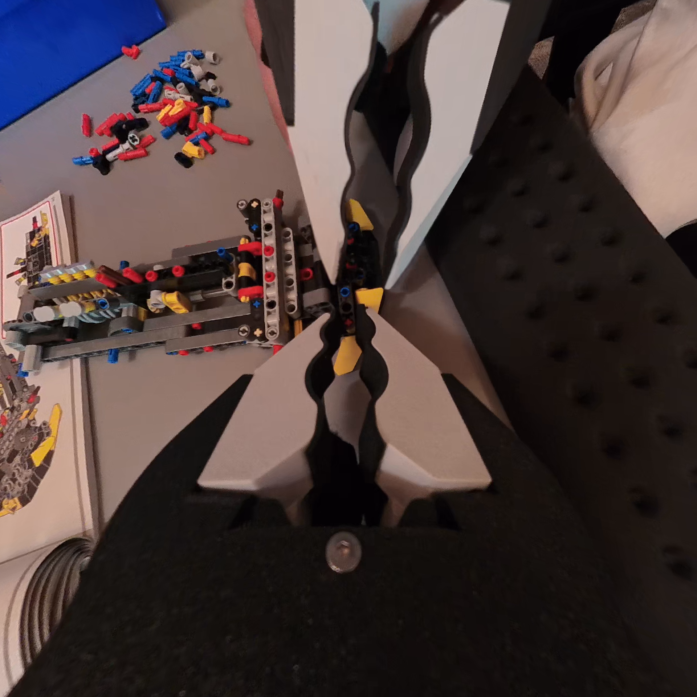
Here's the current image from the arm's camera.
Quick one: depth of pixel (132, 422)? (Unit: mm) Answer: The camera is 179 mm from pixel (132, 422).
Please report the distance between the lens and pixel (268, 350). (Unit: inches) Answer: Close to 7.0 in.
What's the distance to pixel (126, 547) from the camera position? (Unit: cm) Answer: Its depth is about 5.4 cm.
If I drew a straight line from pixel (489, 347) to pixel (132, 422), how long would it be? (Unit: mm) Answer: Looks like 210 mm.
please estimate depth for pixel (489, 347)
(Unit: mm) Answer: 145 mm from the camera.
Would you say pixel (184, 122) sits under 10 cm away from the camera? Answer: No.
